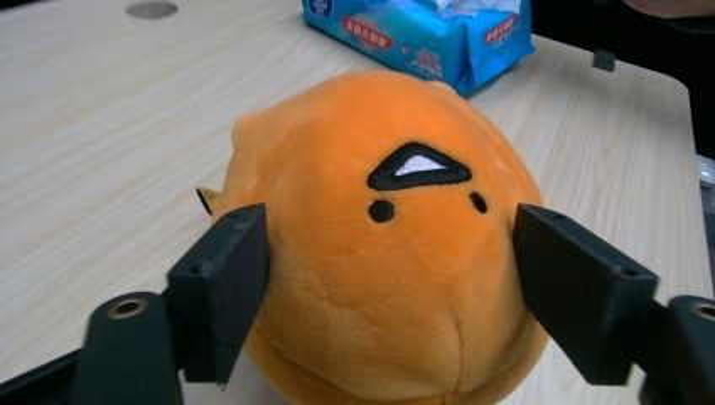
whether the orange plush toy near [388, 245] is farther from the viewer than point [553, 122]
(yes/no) No.
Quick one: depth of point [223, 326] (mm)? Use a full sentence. The z-distance from the camera to point [223, 326] is 66 mm.
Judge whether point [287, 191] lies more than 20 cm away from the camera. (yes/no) No.
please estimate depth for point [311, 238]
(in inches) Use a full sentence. Point [311, 238] lies at roughly 3 in from the camera.
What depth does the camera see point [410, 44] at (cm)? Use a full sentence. Relative to the camera, point [410, 44] sits at a depth of 31 cm.
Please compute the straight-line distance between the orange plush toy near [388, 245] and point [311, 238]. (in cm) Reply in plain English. Straight-line distance, the orange plush toy near [388, 245] to point [311, 238]: 2 cm.
